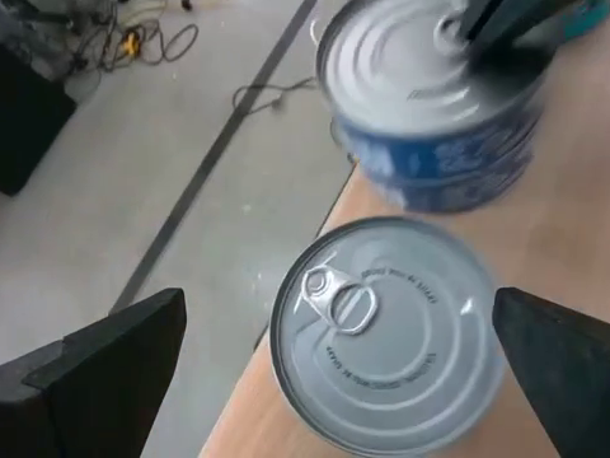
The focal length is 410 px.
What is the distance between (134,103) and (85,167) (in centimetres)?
38.8

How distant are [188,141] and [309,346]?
68.91 inches

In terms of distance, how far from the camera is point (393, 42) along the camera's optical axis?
155mm

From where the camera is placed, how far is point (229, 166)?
1635 mm

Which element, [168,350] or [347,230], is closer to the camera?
[168,350]

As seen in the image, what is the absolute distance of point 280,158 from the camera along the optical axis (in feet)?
5.11

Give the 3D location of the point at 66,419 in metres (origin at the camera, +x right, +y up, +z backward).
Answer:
(-0.036, -0.029, -0.061)

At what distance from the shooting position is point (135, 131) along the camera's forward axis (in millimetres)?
1932

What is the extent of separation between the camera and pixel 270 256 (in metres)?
1.41

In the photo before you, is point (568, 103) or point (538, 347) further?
point (568, 103)

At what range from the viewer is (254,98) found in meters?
1.73

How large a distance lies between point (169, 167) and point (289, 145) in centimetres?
55.2

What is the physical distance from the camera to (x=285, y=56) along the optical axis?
176.8 cm

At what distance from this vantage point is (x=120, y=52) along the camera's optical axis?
2248mm

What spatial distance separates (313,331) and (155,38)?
2.42m

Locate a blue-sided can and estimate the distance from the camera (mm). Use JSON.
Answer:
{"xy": [441, 121], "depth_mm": 137}

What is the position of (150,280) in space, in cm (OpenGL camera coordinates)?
(-58.6, -19.6, -155.7)

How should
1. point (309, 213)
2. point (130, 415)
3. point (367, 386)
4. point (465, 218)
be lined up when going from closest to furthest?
point (130, 415) → point (367, 386) → point (465, 218) → point (309, 213)
